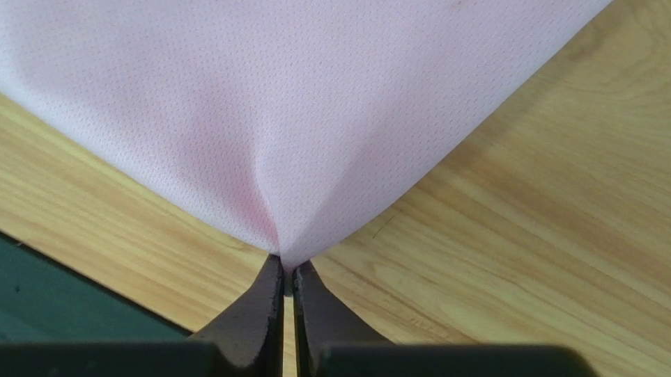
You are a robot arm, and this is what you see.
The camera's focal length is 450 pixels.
How far away from the viewer does the spot at (84, 314) sit?
Answer: around 7 inches
Has the spot at (361, 150) got more than 3 inches of space between it and the camera?
Answer: yep
The spot at (86, 10) or the spot at (224, 245): which one is farther away from the camera?
Answer: the spot at (224, 245)
Which would the camera see as farther away: the spot at (571, 241) or the spot at (198, 44)?
Answer: the spot at (571, 241)
From this vantage point, how far off is the spot at (554, 26)?
Answer: around 5 inches
